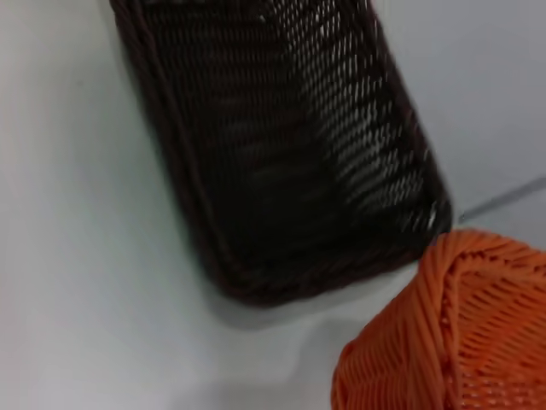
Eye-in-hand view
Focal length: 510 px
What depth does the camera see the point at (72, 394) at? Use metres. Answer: approximately 0.309 metres
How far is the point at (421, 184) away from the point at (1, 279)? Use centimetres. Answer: approximately 30.8 centimetres
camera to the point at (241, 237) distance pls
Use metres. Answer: approximately 0.396 metres
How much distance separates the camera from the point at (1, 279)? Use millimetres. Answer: approximately 312 millimetres
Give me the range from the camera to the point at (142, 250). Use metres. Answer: approximately 0.358 metres
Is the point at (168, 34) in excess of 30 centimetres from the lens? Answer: yes
